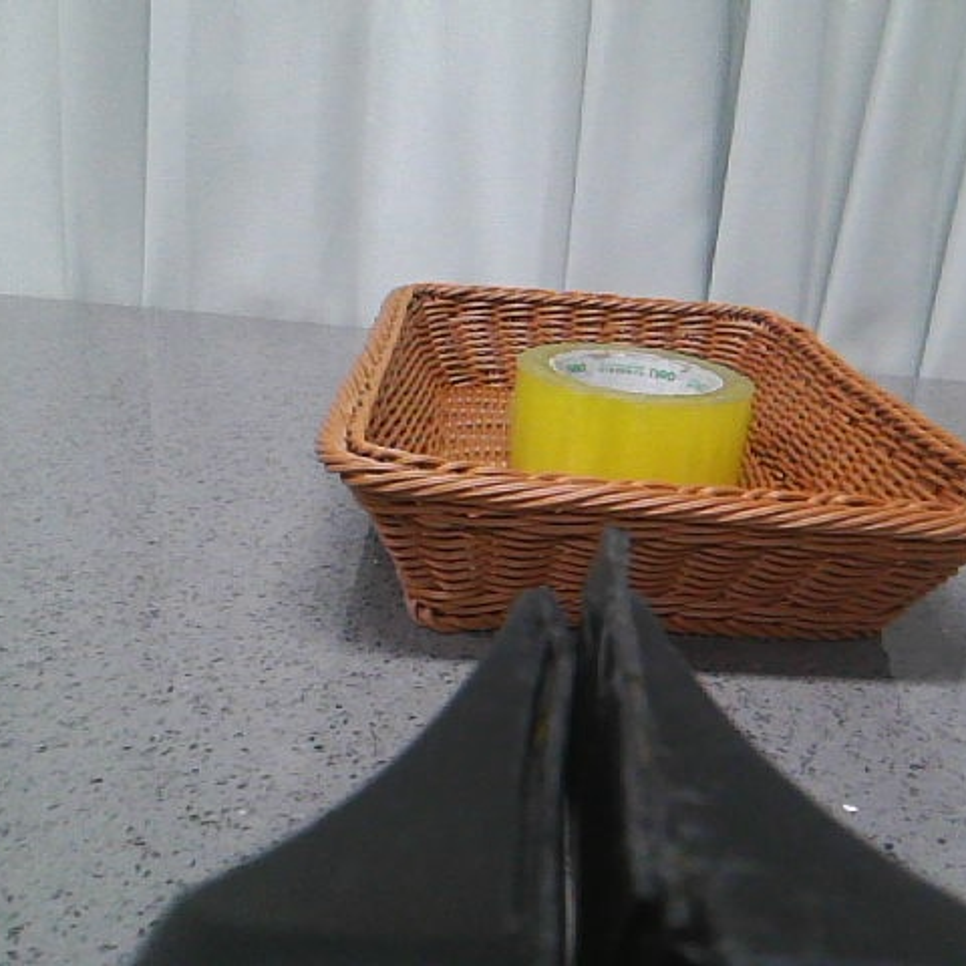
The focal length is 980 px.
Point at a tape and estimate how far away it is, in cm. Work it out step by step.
Pixel: (632, 413)
Endpoints: (512, 404), (749, 422)
Span in the image = √((749 - 512)² + (422 - 404)²) = 238 px
True span ≈ 10.6 cm
Depth = focal length · true span / span in the image = 980 · 10.6 / 238 = 43.6 cm
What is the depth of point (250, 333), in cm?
70.6
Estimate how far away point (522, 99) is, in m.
0.72
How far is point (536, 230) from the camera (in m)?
0.75
